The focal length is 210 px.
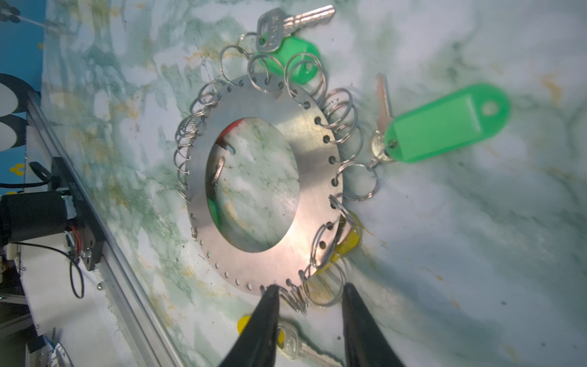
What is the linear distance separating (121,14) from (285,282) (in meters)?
0.316

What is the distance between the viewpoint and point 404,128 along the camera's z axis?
0.323ft

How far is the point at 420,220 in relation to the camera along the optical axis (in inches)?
4.00

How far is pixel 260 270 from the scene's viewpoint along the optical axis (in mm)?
139

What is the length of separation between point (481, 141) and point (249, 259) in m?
0.146

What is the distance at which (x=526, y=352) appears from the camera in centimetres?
8.7

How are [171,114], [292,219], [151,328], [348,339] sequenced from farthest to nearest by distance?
[151,328] → [171,114] → [292,219] → [348,339]

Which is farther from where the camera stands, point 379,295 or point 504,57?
point 379,295

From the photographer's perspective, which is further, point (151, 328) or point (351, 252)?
point (151, 328)

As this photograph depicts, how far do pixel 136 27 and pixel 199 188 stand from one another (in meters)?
0.185

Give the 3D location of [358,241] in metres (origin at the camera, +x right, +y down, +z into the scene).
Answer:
(0.027, 0.033, 0.115)

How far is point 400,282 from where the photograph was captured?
4.25 inches

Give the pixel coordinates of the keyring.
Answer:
(314, 152)

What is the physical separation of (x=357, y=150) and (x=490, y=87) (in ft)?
0.196

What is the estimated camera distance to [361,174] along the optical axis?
114mm

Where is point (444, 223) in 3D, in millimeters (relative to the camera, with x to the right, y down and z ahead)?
(63, 20, 97)

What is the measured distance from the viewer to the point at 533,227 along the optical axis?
8.3 centimetres

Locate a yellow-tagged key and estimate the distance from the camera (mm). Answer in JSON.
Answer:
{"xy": [286, 339], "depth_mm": 144}

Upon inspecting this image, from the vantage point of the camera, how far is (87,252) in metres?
0.295
